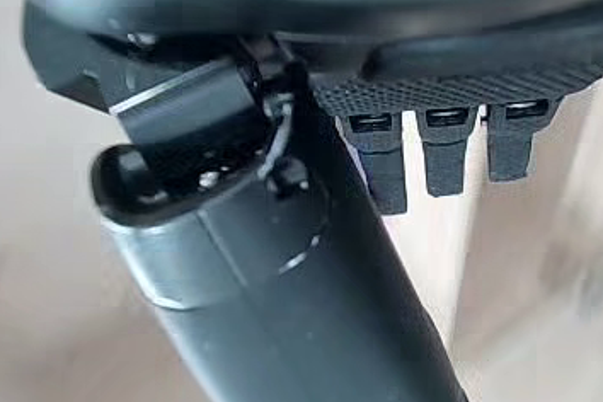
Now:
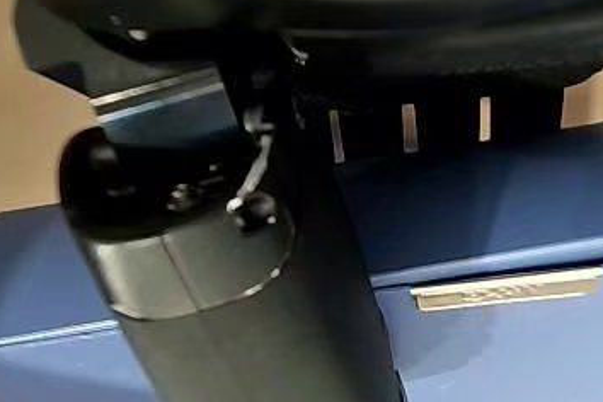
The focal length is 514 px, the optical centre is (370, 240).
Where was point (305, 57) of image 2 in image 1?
on the gripper
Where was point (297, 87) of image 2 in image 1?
on the gripper
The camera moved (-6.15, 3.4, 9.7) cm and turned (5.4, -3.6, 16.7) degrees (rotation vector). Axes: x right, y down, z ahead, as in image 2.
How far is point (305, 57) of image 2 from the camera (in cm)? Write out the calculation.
Same point in image 1: it moves with the camera, so can't triangulate
Estimated depth ≈ 6.6 cm
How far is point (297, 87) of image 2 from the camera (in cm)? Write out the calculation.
Same point in image 1: it moves with the camera, so can't triangulate
Estimated depth ≈ 7.1 cm
